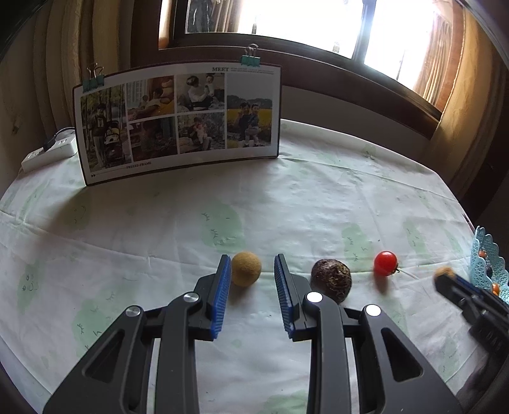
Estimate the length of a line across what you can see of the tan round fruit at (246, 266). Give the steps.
Physical size ≈ 2.8 cm
Endpoints: (246, 251), (246, 286)
Size in pixels = 286 − 251 = 35 px
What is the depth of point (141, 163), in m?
0.222
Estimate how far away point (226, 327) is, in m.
0.126
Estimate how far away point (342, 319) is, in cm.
6.7
